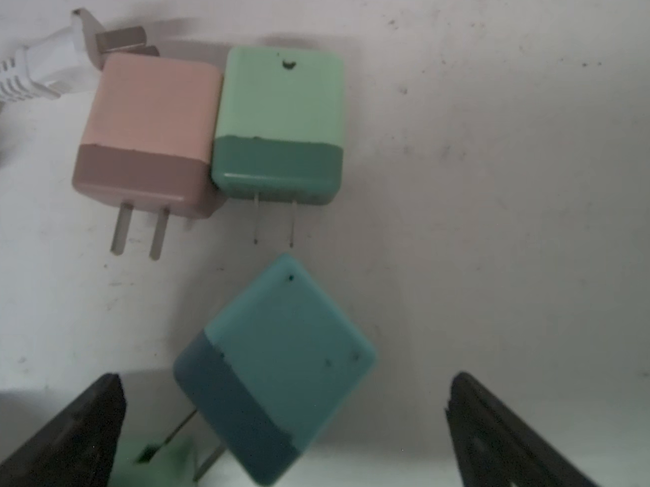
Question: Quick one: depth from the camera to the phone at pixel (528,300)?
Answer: Not found.

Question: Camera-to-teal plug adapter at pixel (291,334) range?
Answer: 9.3 centimeters.

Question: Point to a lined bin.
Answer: Not visible.

